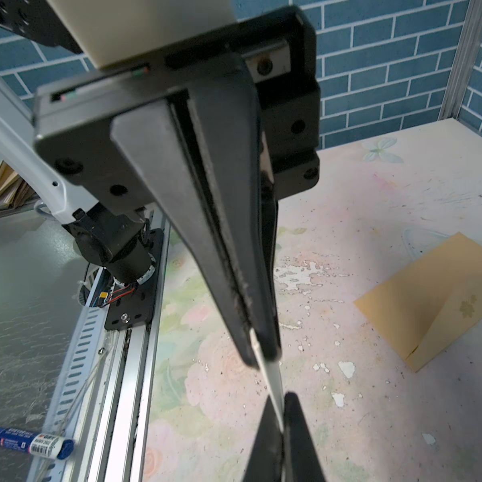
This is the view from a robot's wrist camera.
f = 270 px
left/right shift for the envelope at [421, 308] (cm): right 19.8
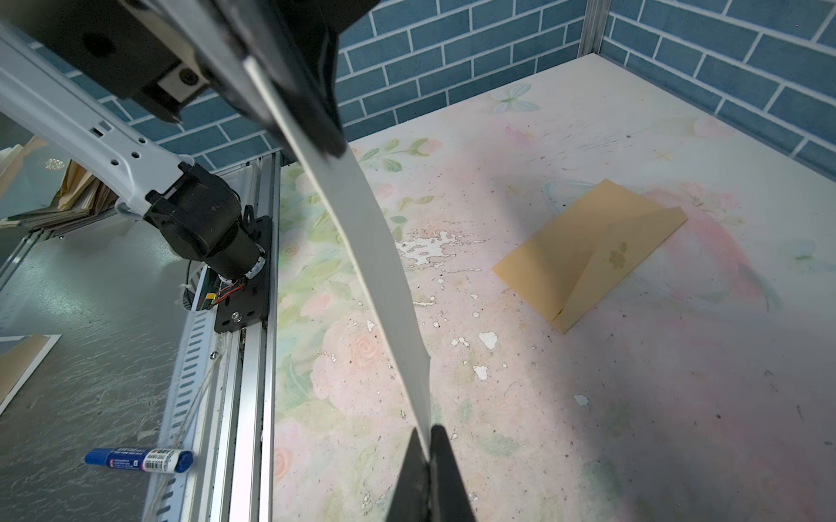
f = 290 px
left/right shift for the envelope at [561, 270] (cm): right 16.8
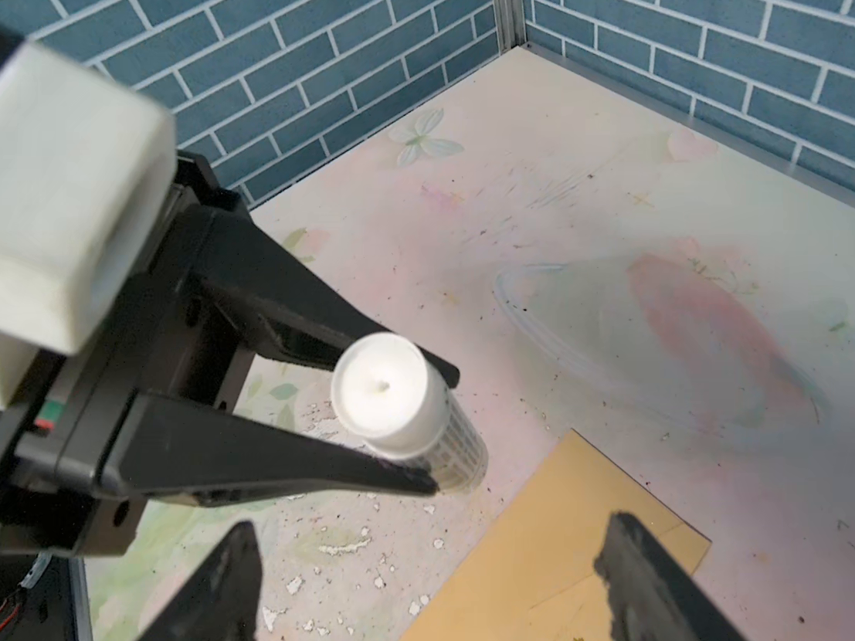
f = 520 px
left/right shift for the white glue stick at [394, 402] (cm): left 0.5
